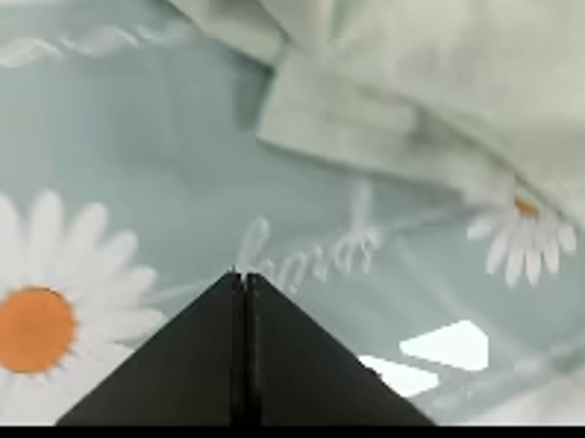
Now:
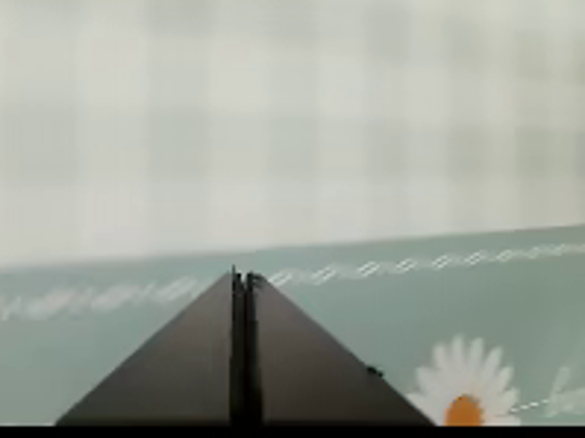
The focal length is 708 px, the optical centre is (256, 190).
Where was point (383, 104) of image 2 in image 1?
out of view
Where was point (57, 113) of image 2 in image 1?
out of view
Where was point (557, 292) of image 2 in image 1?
out of view
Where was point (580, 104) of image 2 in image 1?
out of view
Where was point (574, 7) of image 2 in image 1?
out of view
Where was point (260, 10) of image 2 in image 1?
out of view
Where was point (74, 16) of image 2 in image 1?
out of view
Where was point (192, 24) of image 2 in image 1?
out of view
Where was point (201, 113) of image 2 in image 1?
out of view
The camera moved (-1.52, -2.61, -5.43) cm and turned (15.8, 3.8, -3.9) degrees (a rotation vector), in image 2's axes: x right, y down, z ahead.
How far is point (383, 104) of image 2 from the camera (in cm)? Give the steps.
Same point in image 1: out of view, so can't triangulate
Estimated depth ≈ 45.7 cm
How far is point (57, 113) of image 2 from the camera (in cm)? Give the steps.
Same point in image 1: out of view, so can't triangulate
Estimated depth ≈ 34.3 cm
